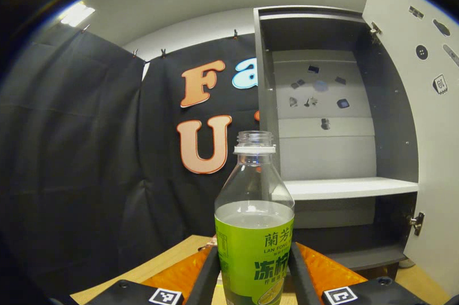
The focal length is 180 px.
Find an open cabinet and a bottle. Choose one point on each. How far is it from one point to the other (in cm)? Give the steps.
Open cabinet: at (338, 129), depth ≈ 58.8 cm
Bottle: at (254, 231), depth ≈ 10.6 cm
Gap across the image ≈ 36.1 cm
Depth gap = 58.8 - 10.6 = 48.2 cm
Distance = sqrt(gap across the image^2 + depth gap^2) = sqrt(36.1^2 + 48.2^2) = 60.2 cm
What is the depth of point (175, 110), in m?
0.921
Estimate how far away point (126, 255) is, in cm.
69.2
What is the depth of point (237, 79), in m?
0.852
